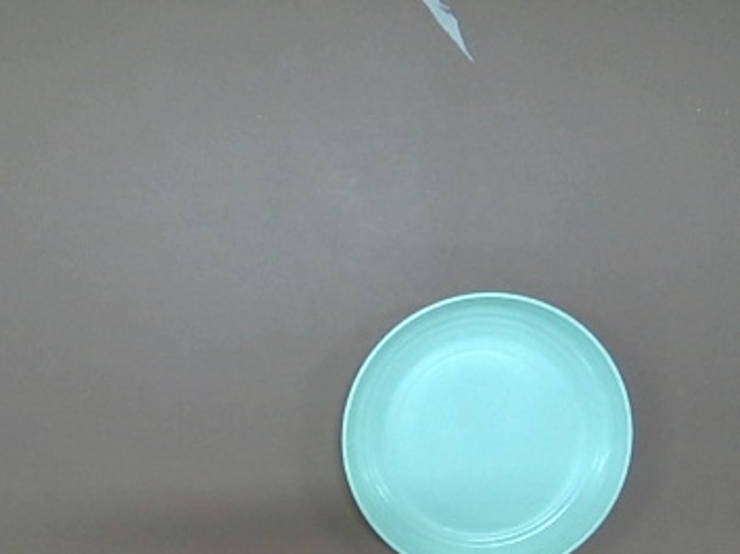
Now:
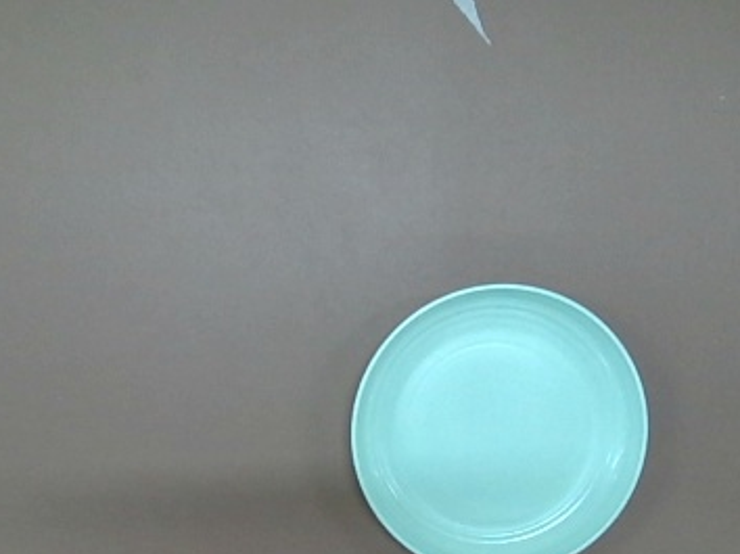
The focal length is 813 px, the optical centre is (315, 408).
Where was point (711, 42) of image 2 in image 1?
[687, 57]
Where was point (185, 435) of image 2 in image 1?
[179, 444]
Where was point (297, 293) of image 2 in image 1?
[288, 304]
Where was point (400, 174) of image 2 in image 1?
[387, 187]
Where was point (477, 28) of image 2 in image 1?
[460, 45]
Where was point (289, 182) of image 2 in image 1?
[279, 196]
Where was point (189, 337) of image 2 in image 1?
[183, 348]
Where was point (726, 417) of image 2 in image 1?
[710, 420]
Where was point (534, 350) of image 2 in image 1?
[520, 356]
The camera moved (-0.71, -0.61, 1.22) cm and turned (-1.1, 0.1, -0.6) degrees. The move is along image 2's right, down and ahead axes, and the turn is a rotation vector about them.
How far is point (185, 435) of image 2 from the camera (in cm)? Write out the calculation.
Same point in image 1: (179, 444)
Lens distortion: small
Without the rotation = (179, 444) rotated by (1.1, -0.1, 0.6) degrees = (177, 427)
Shift in x = 177 − 185 = -8 px, too small to triangulate
Depth ≈ 56.4 cm
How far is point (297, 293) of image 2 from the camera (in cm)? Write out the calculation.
Same point in image 1: (288, 304)
Lens distortion: small
Without the rotation = (288, 304) rotated by (1.1, -0.1, 0.6) degrees = (288, 288)
Shift in x = 288 − 297 = -9 px, too small to triangulate
Depth ≈ 55.3 cm
